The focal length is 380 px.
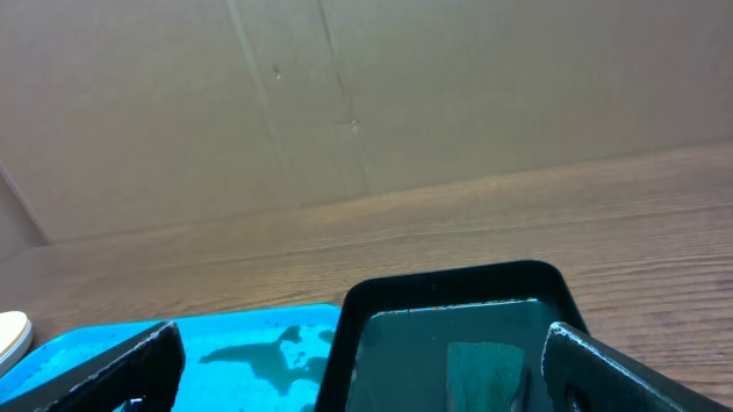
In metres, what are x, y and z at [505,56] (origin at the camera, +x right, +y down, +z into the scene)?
(0.198, -0.214, 0.536)

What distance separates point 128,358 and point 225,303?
1.404ft

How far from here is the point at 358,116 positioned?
61.3cm

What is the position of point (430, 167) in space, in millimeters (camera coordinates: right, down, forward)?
(106, -64, 629)

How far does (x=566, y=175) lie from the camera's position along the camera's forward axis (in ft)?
1.822

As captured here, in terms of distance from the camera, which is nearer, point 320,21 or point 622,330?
point 622,330

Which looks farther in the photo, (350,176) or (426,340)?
(350,176)

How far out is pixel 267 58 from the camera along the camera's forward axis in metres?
0.597

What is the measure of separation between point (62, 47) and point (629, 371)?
0.887 meters

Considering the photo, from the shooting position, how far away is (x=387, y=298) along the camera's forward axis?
36.9 cm

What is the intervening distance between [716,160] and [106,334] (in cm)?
80.4

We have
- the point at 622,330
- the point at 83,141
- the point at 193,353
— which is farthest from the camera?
the point at 83,141

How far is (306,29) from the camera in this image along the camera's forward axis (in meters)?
0.568

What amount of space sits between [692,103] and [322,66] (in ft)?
1.740

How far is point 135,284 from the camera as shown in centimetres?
58.2

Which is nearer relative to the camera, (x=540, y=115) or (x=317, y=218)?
(x=540, y=115)

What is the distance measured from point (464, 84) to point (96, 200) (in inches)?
30.79

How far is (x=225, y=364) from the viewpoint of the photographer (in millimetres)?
366

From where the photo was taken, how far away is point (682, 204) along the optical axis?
424 mm

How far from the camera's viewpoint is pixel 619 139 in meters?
0.558

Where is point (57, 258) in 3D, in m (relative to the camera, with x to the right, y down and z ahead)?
(-0.662, 0.112, 0.790)

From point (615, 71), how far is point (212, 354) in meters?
0.622

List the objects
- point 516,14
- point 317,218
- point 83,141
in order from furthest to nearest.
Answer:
1. point 83,141
2. point 317,218
3. point 516,14
